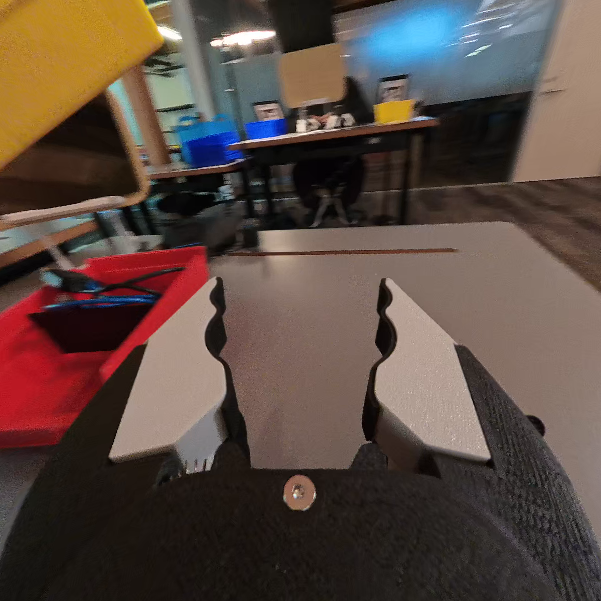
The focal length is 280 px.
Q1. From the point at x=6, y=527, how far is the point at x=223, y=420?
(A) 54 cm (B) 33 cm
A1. (B) 33 cm

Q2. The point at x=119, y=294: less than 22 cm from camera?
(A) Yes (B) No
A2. (B) No

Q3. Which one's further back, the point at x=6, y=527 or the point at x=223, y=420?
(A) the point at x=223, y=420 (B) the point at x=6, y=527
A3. (B) the point at x=6, y=527

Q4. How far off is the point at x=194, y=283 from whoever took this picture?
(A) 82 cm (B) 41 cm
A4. (B) 41 cm

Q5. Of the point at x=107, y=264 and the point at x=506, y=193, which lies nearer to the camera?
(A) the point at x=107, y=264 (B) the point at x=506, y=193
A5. (A) the point at x=107, y=264

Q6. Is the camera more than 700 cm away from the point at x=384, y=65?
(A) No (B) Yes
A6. (A) No

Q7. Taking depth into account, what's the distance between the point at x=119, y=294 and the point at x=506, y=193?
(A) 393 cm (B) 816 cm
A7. (A) 393 cm

